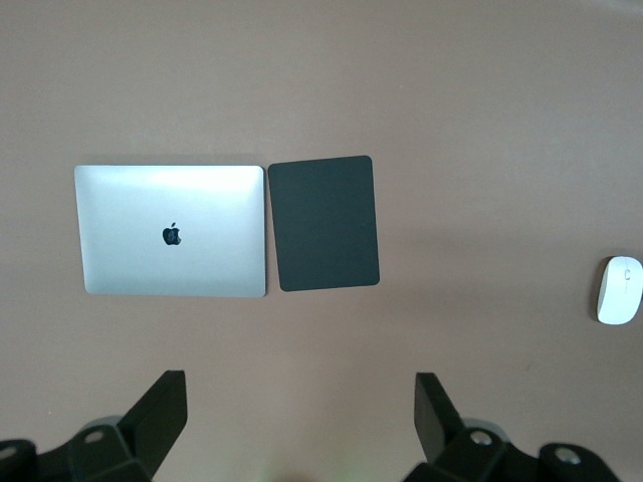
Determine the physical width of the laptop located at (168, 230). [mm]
209 mm
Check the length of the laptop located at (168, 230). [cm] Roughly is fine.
31 cm
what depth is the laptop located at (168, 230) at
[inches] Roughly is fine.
25 in
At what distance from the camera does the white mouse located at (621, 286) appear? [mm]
607 mm
